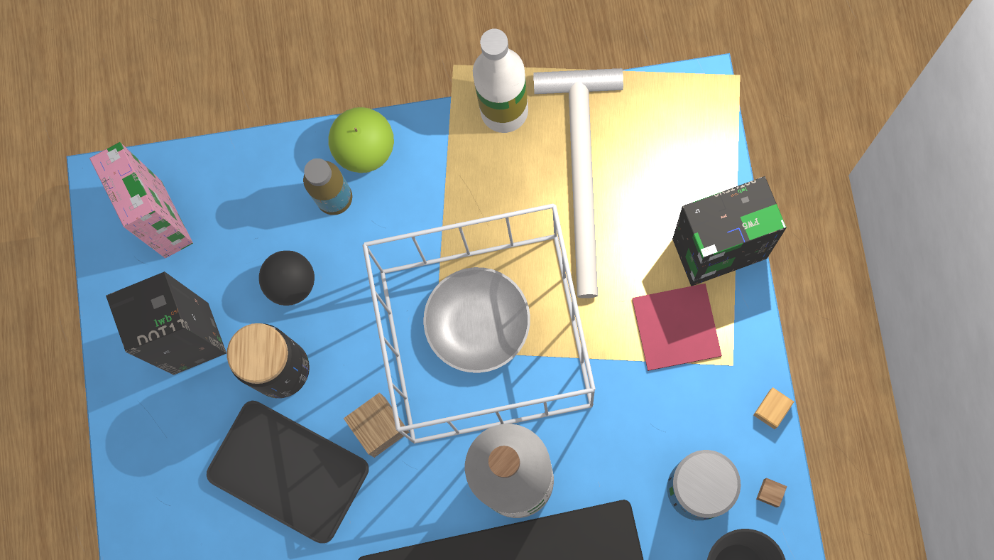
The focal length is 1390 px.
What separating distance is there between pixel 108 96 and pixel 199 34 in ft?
0.669

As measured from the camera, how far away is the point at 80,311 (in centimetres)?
171.2

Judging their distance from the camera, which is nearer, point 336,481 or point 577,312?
point 577,312

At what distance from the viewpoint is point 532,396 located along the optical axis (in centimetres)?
166.1

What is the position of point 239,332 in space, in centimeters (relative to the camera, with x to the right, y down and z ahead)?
(-28.9, 5.9, 155.8)

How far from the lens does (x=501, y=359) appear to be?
1653mm

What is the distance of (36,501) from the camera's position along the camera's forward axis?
2.433 m

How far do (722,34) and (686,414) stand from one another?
3.594 ft

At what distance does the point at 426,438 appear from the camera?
65.00 inches

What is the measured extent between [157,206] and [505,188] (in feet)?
1.374

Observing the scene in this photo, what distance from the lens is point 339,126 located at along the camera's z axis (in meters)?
1.671

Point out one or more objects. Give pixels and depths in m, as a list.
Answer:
- block (375,425): 1.612 m

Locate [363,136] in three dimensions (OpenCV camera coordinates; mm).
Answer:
(-160, -172, 1662)

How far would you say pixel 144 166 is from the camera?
1.663 m

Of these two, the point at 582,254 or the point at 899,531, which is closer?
the point at 582,254

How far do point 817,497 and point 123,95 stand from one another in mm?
1447

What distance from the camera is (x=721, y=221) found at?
1.527 metres

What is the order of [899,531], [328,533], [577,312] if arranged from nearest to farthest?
1. [577,312]
2. [328,533]
3. [899,531]
